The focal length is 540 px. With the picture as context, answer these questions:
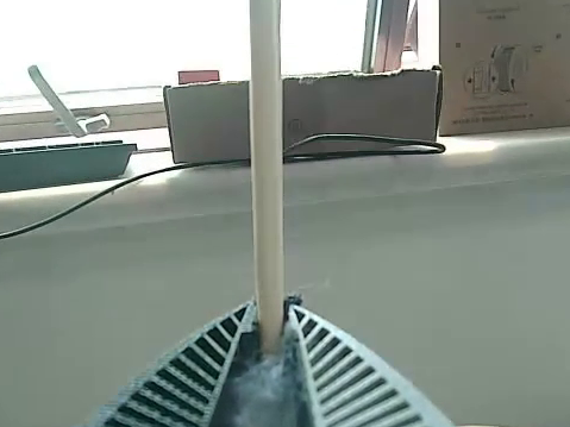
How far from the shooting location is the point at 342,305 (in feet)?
1.431

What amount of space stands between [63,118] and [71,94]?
0.094 m

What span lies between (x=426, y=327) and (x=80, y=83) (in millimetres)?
533

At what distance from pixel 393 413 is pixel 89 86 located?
705 mm

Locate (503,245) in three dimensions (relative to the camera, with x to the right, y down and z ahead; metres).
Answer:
(0.185, 0.027, 0.456)

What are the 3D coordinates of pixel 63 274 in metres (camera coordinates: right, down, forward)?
(-0.160, 0.044, 0.387)

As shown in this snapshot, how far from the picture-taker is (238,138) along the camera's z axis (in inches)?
14.74

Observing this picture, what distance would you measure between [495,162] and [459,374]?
19.1cm

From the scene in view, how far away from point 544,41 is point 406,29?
0.619ft

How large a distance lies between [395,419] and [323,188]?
0.986ft

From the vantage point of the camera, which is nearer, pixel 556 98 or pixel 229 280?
pixel 229 280

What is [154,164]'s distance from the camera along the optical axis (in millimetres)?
375

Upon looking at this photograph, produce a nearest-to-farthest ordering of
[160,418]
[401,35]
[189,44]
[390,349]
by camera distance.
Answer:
[160,418] < [390,349] < [401,35] < [189,44]

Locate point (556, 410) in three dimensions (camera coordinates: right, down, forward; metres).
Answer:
(0.252, 0.184, 0.497)

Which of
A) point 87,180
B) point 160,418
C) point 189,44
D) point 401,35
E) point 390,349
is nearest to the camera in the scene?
point 160,418

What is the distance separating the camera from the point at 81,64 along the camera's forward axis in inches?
27.58

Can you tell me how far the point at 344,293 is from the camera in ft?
1.427

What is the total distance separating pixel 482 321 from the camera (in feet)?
1.526

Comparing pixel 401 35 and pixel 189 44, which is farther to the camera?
pixel 189 44

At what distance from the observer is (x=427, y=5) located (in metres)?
0.468

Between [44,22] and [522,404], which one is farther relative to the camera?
[44,22]

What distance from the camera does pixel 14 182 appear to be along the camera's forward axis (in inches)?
13.86

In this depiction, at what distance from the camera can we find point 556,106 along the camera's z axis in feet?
1.574
